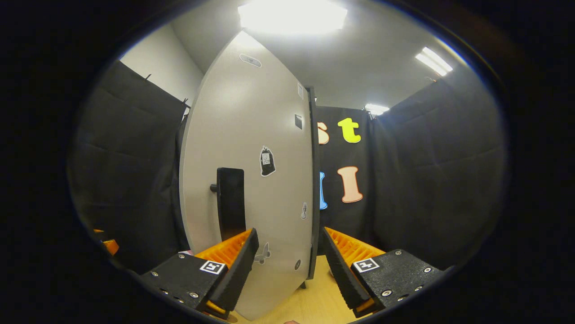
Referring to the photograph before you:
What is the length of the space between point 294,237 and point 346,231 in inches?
31.19

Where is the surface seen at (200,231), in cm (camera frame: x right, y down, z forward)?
(-9.5, 8.0, 11.7)

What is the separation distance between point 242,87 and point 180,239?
1108 mm

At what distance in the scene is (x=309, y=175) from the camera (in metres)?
0.397

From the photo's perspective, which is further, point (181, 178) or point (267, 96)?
point (267, 96)

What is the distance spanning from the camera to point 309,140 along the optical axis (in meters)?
0.416

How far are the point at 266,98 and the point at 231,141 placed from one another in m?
0.136

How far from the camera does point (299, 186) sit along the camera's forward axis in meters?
0.339

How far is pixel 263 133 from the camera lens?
23.2 cm

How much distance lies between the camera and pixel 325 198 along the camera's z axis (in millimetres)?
948

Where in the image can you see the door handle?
[231, 203]

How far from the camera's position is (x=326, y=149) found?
1.057m

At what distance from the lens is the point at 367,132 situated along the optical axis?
1.103 meters

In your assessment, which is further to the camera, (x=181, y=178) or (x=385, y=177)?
(x=385, y=177)

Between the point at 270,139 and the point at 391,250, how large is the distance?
1114 millimetres

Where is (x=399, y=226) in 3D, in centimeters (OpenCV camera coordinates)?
(74.3, 46.3, 65.8)

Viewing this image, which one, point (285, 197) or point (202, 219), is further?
point (285, 197)

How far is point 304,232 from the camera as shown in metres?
0.350
